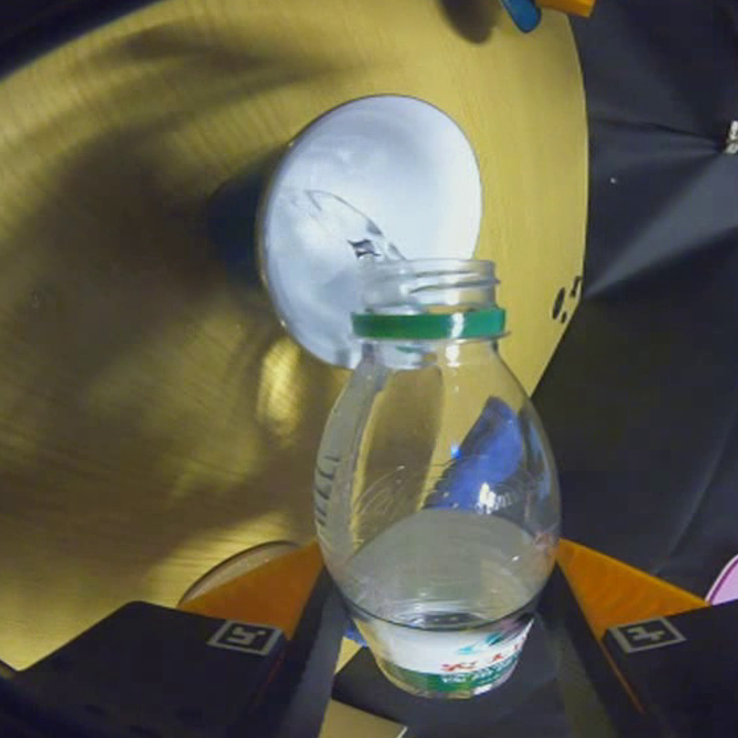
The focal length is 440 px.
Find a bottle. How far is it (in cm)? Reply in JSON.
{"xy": [434, 466], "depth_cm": 9.3}
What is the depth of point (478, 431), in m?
0.094
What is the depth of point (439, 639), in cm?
10.3
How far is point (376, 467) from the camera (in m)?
0.095
